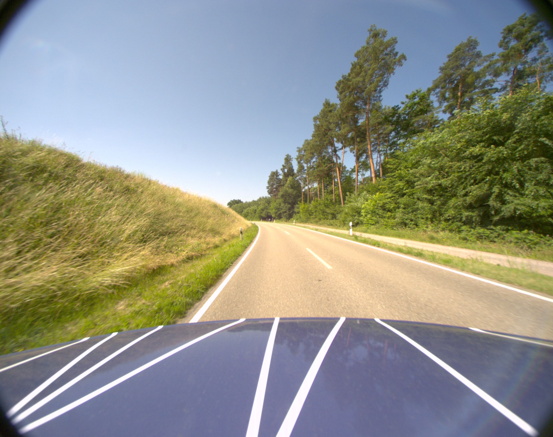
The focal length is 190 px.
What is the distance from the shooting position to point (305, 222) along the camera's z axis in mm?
59244

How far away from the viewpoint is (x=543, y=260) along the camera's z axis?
8.06 metres

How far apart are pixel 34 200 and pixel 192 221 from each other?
777 cm

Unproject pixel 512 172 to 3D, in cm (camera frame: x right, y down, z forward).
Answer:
(1277, -260, 1056)

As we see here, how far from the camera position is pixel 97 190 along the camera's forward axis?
7693mm

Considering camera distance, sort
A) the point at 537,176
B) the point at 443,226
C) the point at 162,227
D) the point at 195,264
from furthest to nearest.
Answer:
the point at 443,226
the point at 537,176
the point at 162,227
the point at 195,264

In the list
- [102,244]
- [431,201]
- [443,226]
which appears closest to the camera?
[102,244]

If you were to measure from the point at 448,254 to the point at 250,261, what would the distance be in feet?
33.8

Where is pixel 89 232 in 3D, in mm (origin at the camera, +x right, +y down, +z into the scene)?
(-6069, 388, 6259)

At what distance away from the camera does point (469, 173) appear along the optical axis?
12.8 metres

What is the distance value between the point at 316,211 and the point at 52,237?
183ft

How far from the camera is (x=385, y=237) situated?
18.9m

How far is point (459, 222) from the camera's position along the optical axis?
13517mm

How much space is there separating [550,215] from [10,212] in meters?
21.5

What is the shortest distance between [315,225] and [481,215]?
35208 millimetres

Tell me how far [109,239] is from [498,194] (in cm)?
1825

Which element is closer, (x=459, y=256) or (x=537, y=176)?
(x=459, y=256)

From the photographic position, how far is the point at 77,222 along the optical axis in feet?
19.0

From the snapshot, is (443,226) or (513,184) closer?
(513,184)

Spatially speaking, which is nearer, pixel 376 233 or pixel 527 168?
pixel 527 168

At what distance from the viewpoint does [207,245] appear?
35.1ft

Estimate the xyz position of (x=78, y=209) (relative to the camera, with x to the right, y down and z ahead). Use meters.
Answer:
(-6.59, -0.36, 6.42)

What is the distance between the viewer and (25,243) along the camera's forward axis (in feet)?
14.7
